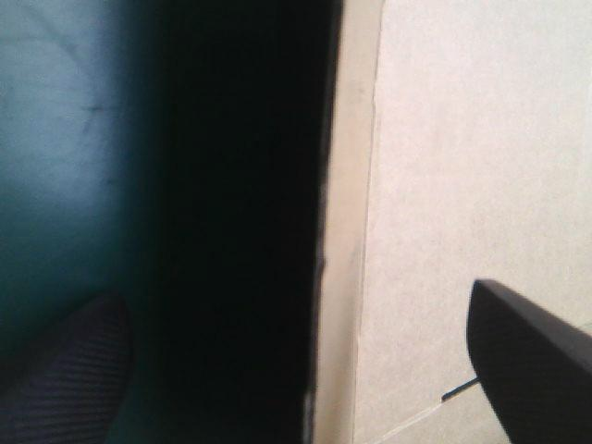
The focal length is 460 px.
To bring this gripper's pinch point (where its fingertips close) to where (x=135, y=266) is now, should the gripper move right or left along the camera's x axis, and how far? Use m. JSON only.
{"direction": "left", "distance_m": 0.045}

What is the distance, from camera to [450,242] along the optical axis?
0.721 ft

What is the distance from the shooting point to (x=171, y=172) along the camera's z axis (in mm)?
129

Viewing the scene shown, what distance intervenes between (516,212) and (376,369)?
0.120 metres

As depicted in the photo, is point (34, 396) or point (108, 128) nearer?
point (34, 396)

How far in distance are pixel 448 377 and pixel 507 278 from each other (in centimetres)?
6.5

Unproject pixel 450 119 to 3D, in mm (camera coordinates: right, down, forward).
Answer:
(71, -36, 206)

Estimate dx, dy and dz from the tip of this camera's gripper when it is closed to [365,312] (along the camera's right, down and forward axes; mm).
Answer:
(29, 16, 71)

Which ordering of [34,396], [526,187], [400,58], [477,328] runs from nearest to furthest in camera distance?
[34,396]
[477,328]
[400,58]
[526,187]

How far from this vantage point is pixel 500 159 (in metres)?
0.234

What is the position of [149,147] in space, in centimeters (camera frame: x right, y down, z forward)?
(-3.9, -1.4, 12.5)

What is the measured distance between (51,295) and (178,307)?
34 mm

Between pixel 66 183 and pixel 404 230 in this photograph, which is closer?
pixel 66 183

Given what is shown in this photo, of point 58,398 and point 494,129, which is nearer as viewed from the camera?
point 58,398

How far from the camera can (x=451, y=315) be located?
0.229 m

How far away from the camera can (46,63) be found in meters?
0.109

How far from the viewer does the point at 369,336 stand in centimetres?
19.5

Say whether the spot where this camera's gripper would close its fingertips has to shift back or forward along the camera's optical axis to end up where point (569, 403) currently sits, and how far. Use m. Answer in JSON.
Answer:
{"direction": "back", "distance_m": 0.040}

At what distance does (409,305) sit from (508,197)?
0.087 metres

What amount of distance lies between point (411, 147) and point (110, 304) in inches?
5.25

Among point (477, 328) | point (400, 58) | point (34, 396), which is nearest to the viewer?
point (34, 396)

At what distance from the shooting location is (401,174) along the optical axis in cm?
19.2

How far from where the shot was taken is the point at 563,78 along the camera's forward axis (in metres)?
0.261

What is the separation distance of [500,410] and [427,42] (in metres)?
0.141

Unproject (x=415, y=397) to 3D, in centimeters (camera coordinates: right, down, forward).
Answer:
(5.9, 9.5, 22.0)

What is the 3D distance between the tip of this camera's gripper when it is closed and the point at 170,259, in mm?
41

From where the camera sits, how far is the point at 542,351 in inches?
3.48
